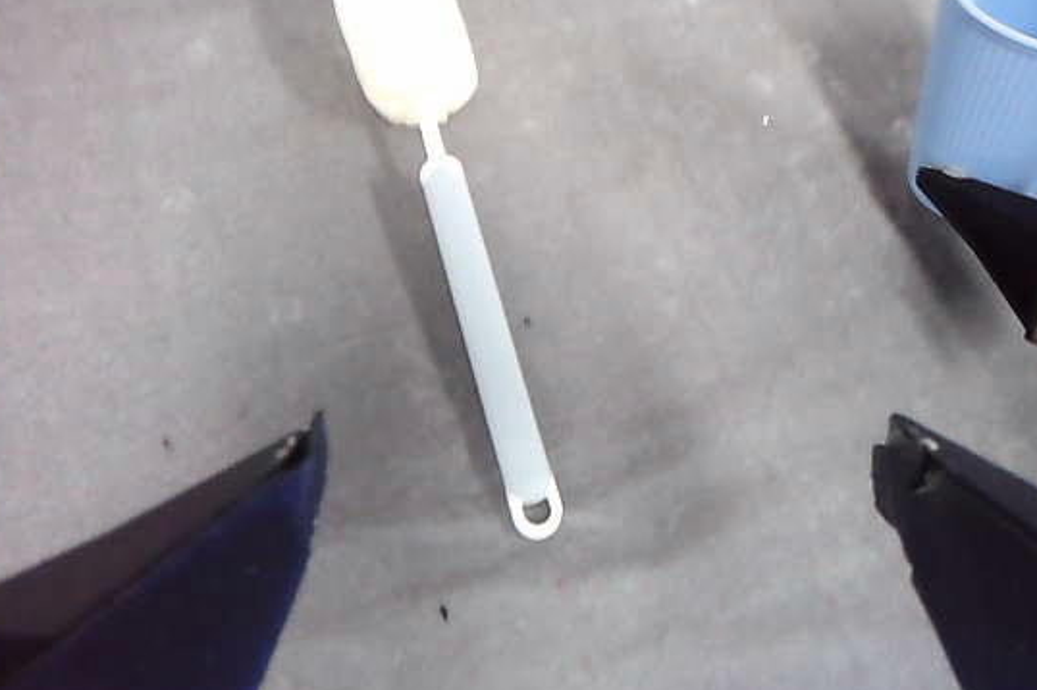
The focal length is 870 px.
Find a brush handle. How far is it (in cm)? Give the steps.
Location: (529, 482)
Endpoints: (435, 157), (544, 537)
Apparent size = sqrt((544 - 435)^2 + (537 - 157)^2) = 395 px
Real size: about 16.7 cm
Depth = focal length * real size / apparent size = 870 * 16.7 / 395 = 36.8 cm
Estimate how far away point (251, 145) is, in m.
0.40
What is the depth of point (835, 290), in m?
0.41
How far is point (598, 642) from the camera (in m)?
0.32
